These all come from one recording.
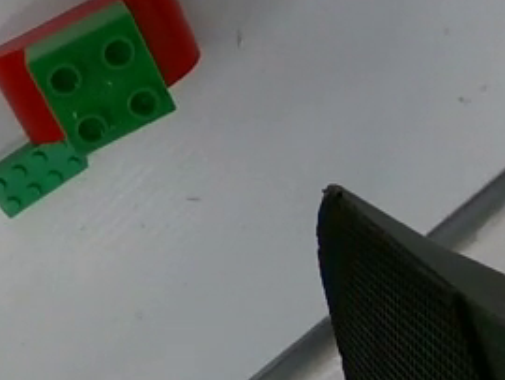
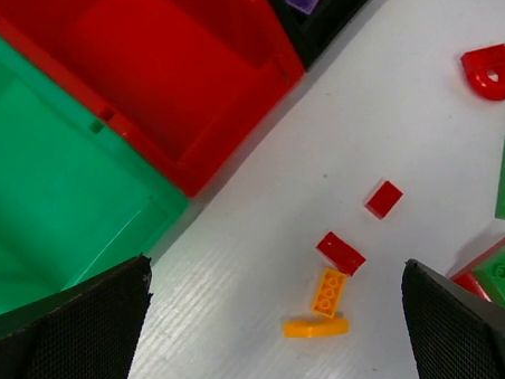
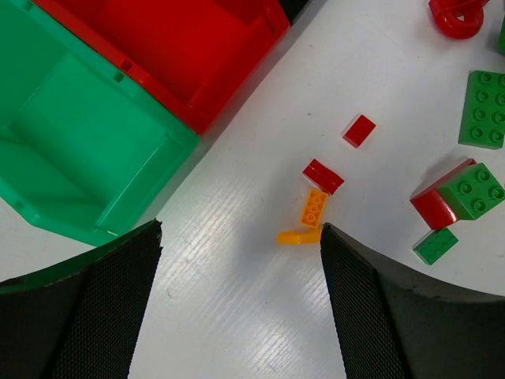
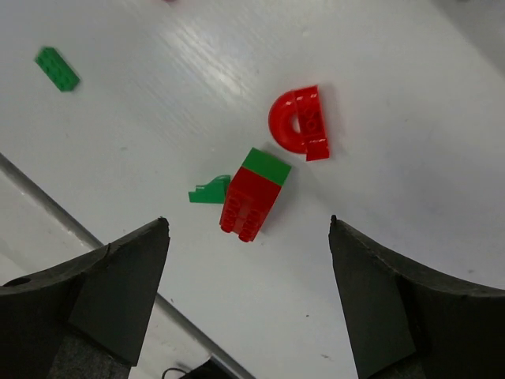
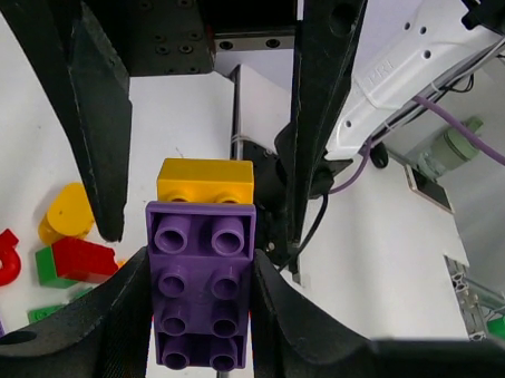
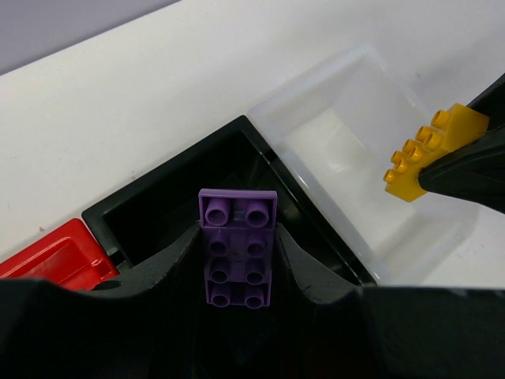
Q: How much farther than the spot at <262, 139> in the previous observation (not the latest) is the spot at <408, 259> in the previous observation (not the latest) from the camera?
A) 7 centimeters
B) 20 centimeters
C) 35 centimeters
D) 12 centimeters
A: D
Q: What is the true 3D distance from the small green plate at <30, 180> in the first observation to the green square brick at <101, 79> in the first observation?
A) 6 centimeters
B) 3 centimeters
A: A
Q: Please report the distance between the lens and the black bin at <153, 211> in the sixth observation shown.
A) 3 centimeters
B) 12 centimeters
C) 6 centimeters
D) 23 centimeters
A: D
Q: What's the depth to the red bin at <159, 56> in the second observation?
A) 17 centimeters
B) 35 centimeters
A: B
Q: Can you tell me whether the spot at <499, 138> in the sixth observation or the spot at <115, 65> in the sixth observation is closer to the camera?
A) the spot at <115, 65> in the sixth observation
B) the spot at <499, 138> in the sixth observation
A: B
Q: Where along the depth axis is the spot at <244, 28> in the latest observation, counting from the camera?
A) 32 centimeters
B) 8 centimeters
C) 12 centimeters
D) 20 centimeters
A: A
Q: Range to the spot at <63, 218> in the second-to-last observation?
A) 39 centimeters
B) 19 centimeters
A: A
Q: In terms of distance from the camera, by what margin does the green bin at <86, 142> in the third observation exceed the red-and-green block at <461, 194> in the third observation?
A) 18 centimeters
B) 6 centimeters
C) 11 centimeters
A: B
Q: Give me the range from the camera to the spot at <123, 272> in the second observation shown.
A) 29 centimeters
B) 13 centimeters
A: B
